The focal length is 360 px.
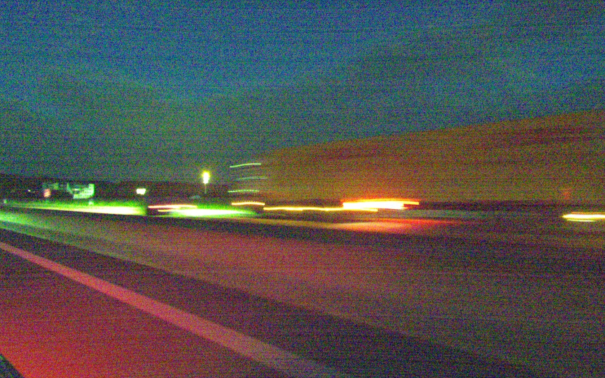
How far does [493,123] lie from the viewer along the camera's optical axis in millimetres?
13654

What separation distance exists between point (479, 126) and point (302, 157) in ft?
28.9

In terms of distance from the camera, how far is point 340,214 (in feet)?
59.9

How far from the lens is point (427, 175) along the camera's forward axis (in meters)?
15.4

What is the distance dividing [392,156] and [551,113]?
5.92 meters

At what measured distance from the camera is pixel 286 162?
20422 millimetres

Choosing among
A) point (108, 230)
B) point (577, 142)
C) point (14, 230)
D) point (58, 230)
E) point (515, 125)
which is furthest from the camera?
point (14, 230)

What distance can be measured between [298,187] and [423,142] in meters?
7.14

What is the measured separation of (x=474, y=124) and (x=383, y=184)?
4.39 m

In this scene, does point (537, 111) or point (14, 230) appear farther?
point (14, 230)

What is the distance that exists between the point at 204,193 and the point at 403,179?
47162mm

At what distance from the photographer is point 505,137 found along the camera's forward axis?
1340 cm

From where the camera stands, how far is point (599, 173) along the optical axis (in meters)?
11.8

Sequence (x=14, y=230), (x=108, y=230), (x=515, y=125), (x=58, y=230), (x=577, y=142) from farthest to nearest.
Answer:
(x=14, y=230)
(x=515, y=125)
(x=577, y=142)
(x=58, y=230)
(x=108, y=230)

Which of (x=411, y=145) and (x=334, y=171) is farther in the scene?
(x=334, y=171)

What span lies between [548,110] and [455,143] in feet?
10.3

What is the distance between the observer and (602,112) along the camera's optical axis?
11665 mm

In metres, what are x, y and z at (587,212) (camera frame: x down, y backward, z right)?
(0.75, -11.98, 9.25)

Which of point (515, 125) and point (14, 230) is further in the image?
point (14, 230)

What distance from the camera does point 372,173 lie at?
1686cm

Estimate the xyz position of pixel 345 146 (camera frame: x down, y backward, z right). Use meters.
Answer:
(-2.05, -17.87, 2.11)

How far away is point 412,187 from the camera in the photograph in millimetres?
15688

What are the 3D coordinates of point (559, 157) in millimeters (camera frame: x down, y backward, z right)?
(-1039, -12394, 8638)
